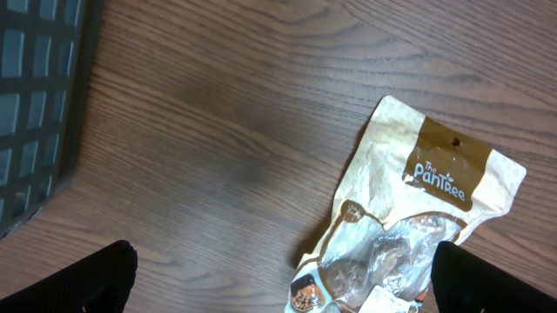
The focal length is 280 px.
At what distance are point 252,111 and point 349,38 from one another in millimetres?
105

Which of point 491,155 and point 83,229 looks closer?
point 491,155

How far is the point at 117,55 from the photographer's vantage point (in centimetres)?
24.9

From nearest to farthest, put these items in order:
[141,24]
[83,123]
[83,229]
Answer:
1. [141,24]
2. [83,123]
3. [83,229]

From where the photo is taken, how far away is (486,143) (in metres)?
0.259

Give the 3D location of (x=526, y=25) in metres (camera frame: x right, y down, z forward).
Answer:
(0.206, -0.111, 0.234)

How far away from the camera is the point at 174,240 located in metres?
0.295

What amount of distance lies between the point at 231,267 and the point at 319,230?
0.102 m

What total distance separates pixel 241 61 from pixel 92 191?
0.653ft

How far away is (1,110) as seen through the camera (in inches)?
6.32

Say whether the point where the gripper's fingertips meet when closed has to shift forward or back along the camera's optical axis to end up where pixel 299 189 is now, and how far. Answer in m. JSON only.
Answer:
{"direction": "forward", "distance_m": 0.181}

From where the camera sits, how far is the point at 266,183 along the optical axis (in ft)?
0.903

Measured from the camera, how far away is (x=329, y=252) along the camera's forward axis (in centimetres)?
27.2

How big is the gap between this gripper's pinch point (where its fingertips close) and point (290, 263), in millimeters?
217

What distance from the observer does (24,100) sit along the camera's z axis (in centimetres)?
17.5

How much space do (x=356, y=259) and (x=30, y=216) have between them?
28.0 cm

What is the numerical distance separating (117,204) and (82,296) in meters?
0.247

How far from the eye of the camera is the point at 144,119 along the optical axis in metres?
0.263

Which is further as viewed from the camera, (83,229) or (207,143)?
(83,229)

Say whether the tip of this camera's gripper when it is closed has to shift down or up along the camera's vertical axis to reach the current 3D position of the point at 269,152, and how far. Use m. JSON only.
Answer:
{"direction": "up", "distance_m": 0.039}

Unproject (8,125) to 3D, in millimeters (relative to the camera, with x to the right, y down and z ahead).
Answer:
(-164, -19, 169)

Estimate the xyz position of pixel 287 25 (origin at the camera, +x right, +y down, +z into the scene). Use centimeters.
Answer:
(0.6, -11.3, 24.0)

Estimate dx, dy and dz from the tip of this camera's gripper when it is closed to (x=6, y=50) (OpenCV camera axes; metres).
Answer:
(-0.149, -0.092, 0.058)

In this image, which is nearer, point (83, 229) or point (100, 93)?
point (100, 93)

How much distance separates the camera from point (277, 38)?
243 mm

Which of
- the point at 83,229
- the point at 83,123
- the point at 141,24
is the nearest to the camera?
the point at 141,24

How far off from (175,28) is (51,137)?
0.131 m
